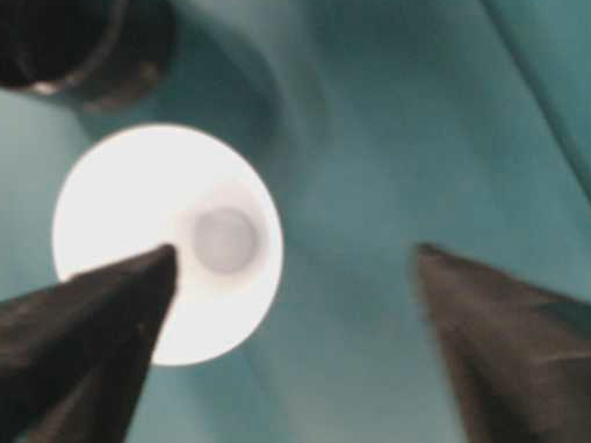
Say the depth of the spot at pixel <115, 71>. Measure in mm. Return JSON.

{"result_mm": 285}

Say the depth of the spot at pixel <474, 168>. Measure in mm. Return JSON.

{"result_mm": 302}

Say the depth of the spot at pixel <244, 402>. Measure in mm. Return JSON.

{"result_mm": 317}

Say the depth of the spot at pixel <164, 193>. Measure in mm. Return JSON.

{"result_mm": 301}

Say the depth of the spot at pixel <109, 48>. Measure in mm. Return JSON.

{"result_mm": 271}

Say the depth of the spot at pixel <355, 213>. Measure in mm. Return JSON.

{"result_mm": 309}

